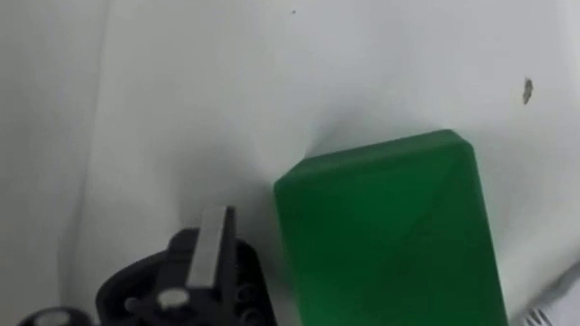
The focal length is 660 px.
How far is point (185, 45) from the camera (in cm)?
21.6
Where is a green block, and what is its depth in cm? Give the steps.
Position in the image: (384, 229)
Edge pixels: (289, 272), (489, 232)
Size in the image = sqrt((489 - 289)^2 + (272 - 232)^2) = 204 px
Real size: about 5.3 cm
Distance = focal length * real size / size in the image = 660 * 5.3 / 204 = 17.1 cm
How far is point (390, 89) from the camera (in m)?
0.21
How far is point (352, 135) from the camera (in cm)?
21.0
